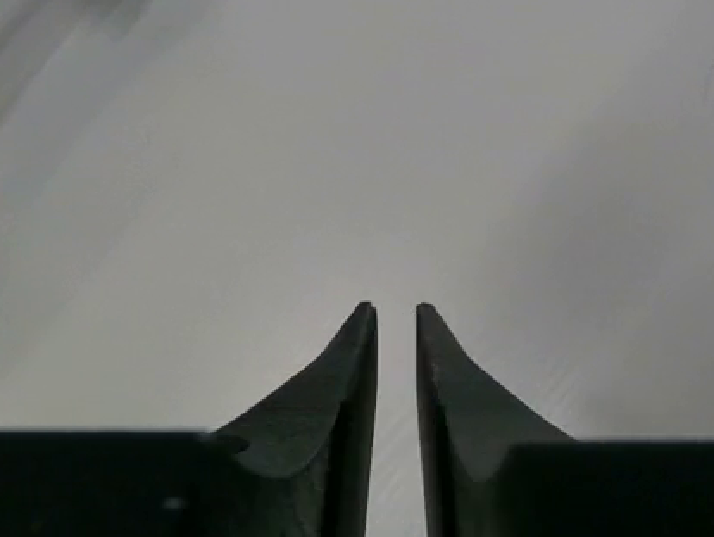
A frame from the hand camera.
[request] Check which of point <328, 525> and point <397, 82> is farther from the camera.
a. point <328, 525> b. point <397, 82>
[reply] b
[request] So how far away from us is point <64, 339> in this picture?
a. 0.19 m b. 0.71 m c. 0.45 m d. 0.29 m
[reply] c
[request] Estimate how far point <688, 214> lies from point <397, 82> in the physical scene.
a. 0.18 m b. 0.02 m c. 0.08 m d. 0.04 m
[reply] a
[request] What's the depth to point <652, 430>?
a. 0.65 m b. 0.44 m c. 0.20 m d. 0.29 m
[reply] d
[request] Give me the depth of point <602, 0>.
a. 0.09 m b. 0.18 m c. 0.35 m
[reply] c
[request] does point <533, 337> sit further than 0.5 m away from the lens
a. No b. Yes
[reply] a
